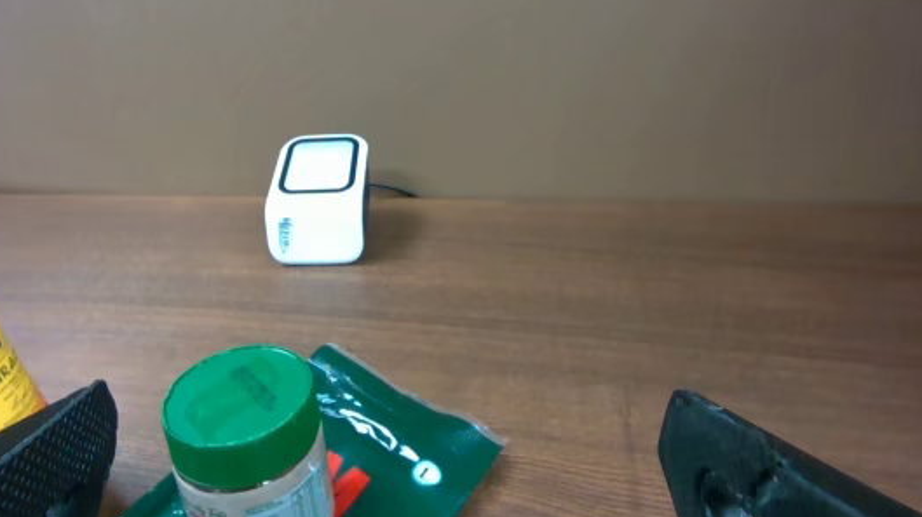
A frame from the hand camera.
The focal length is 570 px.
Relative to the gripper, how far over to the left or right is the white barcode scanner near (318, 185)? Left 0.068m
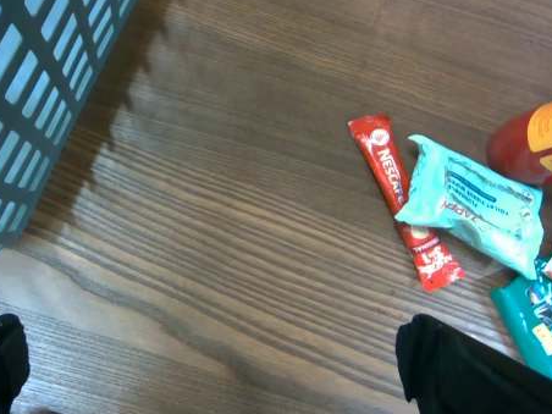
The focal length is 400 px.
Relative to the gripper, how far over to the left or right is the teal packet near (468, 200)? Right 0.192m
